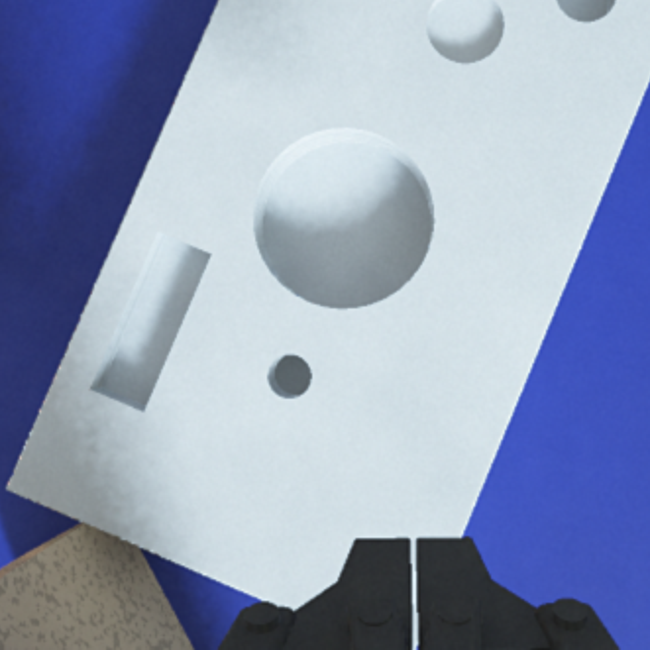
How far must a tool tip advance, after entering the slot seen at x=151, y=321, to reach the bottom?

0.3 inches

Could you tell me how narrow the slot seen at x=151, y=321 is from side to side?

0.6 inches

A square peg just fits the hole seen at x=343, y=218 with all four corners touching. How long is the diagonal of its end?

1.9 inches

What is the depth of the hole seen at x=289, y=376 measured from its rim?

0.5 inches

